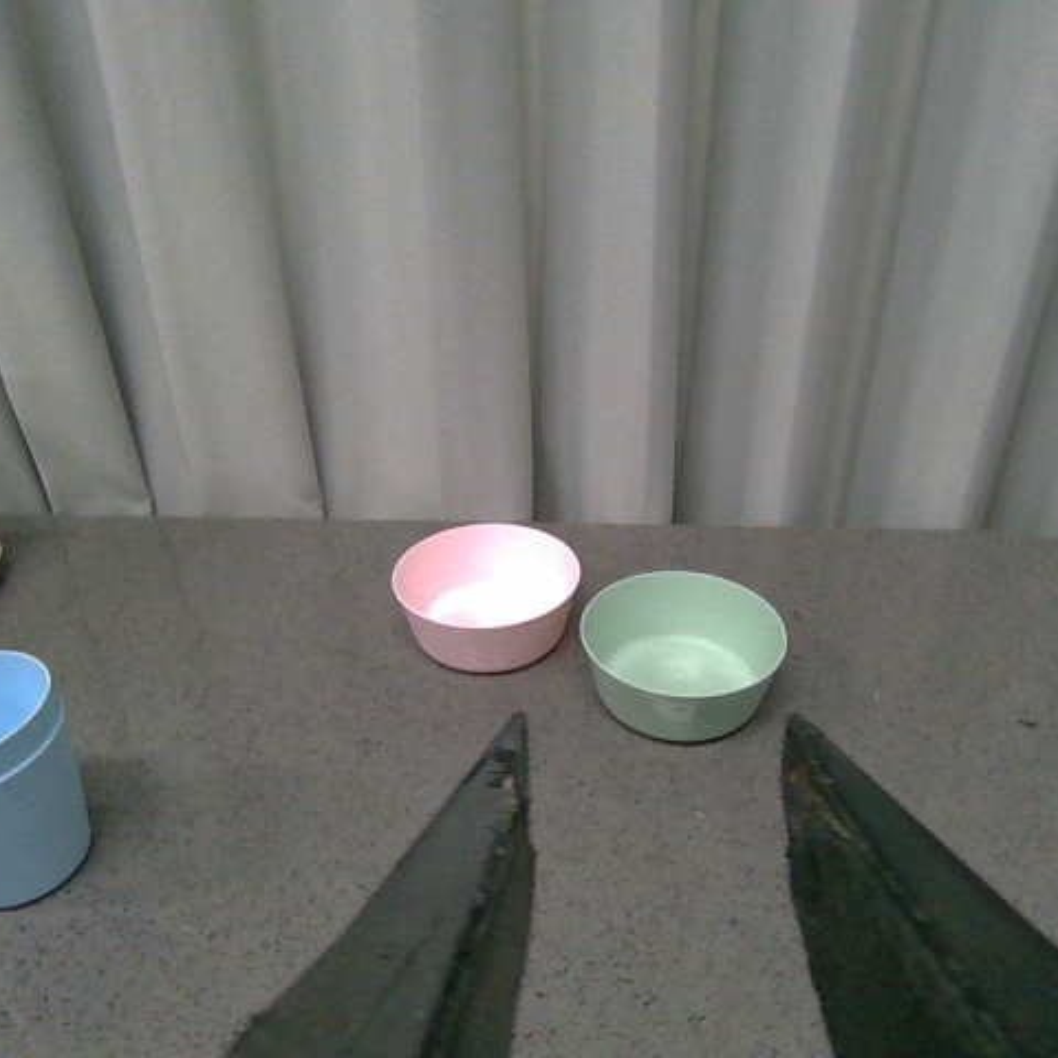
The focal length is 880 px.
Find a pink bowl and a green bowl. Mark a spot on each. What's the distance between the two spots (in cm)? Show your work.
Pink bowl: at (483, 594), depth ≈ 60.9 cm
Green bowl: at (684, 649), depth ≈ 55.9 cm
Difference in the image plane ≈ 13.6 cm
Depth difference = 60.9 − 55.9 = 5.0 cm
Straight-line distance = √(difference in the image plane² + depth difference²) = √(13.6² + 5.0²) = 14.5 cm
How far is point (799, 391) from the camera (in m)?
0.658
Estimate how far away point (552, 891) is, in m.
0.407
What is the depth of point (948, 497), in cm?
70.1
